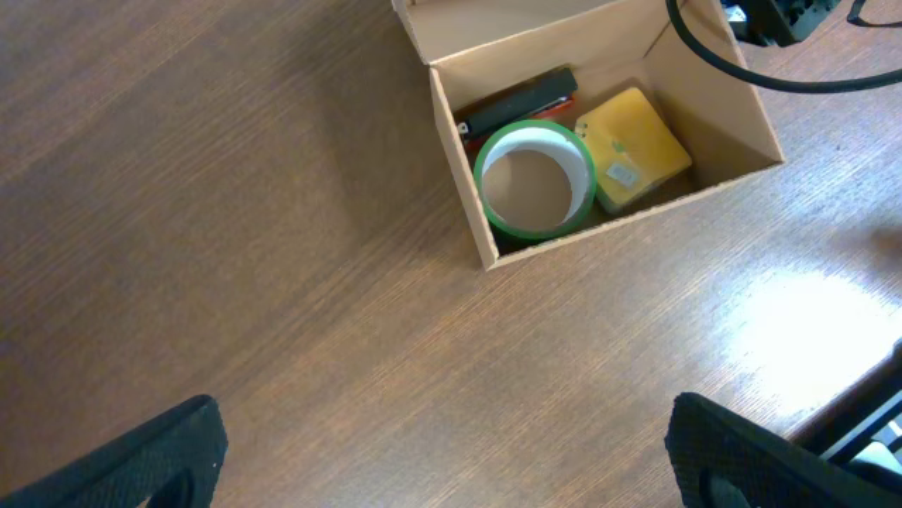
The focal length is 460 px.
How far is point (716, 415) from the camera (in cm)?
8.1
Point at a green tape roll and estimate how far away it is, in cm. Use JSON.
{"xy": [540, 136], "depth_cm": 35.2}
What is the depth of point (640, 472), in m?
0.38
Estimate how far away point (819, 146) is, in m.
0.39
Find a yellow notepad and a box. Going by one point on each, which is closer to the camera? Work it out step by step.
Yellow notepad: pixel (640, 155), depth ≈ 36.2 cm
Box: pixel (489, 43), depth ≈ 29.4 cm
Comparison: 29.4 < 36.2
Closer: box
